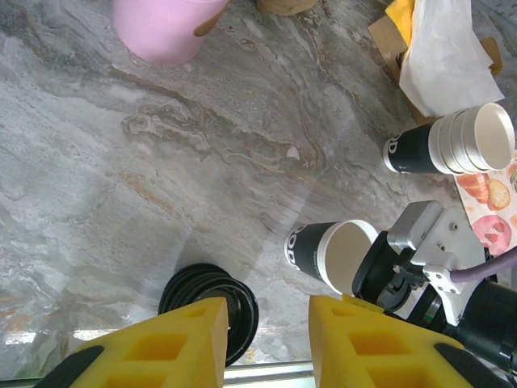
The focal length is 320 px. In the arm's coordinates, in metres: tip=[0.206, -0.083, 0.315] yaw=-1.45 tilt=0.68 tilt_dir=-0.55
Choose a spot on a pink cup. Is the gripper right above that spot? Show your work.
Pink cup: pixel (164, 31)
Going straight down, the gripper lands at: (150, 242)
Error right in the picture ≈ 0.000 m
Error up in the picture ≈ 0.209 m
Picture right, in the arm's axes = (cos(yaw), sin(yaw)) = (cos(-1.45), sin(-1.45)) = (0.121, -0.993)
Picture up, in the arm's axes = (-sin(yaw), cos(yaw)) = (0.993, 0.121)
Move = error right * picture right + error up * picture up = 0.000 * (0.121, -0.993) + 0.209 * (0.993, 0.121) = (0.208, 0.025) m
Target = tip + move = (0.206, -0.083) + (0.208, 0.025) = (0.414, -0.058) m
Length of the move = sqrt(0.208^2 + 0.025^2) = 0.209 m
Lined up (within 0.02 m)? 0.209 >= 0.02, so no
